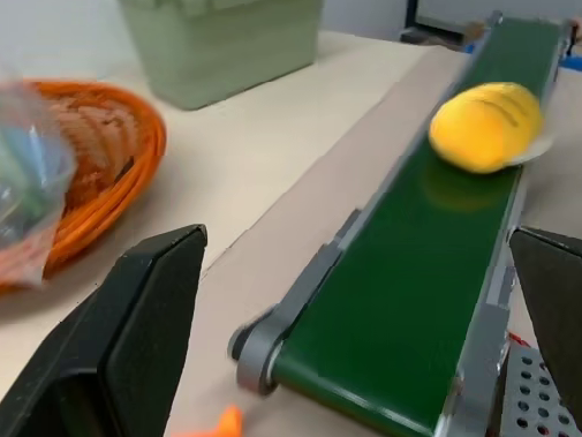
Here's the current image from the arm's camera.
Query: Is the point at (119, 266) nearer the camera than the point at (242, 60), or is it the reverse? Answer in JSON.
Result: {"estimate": "point at (119, 266)"}
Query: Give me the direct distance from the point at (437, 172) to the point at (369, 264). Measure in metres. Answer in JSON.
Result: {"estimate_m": 0.109}
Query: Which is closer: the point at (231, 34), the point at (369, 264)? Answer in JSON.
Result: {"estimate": "point at (369, 264)"}
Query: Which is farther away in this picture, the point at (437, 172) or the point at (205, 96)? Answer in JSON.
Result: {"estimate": "point at (205, 96)"}
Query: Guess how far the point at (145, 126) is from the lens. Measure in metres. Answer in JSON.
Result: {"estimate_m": 0.391}
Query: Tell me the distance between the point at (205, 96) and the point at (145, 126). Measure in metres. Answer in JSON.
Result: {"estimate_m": 0.184}
